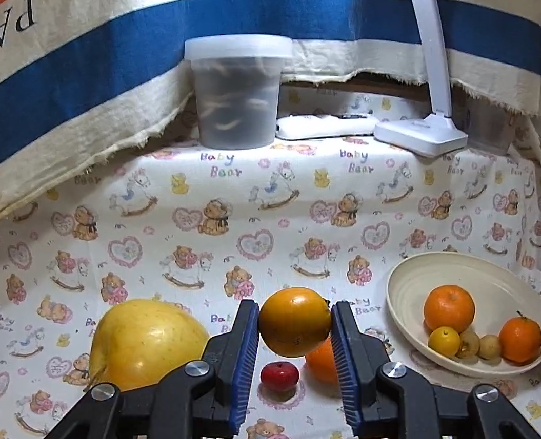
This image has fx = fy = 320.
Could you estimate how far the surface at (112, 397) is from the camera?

6.2 centimeters.

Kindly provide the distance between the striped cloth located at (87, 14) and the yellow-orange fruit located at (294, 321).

26.1 centimeters.

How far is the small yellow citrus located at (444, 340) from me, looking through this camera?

21.3 centimeters.

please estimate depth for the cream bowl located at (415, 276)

32.7 centimeters.

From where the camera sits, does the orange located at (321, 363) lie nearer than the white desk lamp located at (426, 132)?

Yes.

